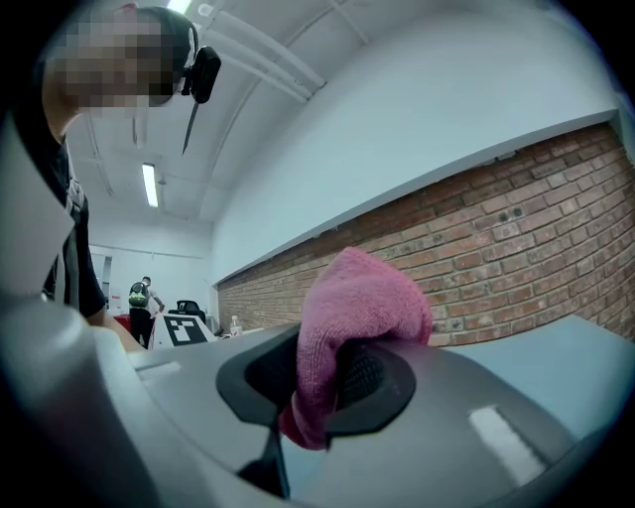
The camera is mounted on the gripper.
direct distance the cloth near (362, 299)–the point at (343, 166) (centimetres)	82
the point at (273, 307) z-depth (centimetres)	131
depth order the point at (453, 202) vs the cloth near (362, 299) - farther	point at (453, 202)
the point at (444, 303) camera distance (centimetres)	47
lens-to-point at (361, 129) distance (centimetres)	68
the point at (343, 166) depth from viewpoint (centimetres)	74
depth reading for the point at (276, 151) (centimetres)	140
